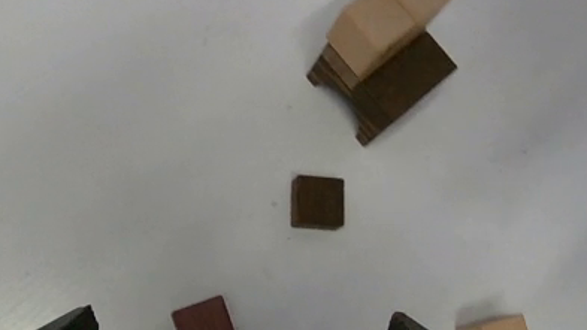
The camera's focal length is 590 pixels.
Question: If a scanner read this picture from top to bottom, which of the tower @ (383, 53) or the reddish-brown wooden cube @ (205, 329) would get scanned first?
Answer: the tower

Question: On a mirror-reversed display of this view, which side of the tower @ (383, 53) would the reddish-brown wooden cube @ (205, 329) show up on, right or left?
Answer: right

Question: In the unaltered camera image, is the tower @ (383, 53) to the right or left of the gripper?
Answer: right

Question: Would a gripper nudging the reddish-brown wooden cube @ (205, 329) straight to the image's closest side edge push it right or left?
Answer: left

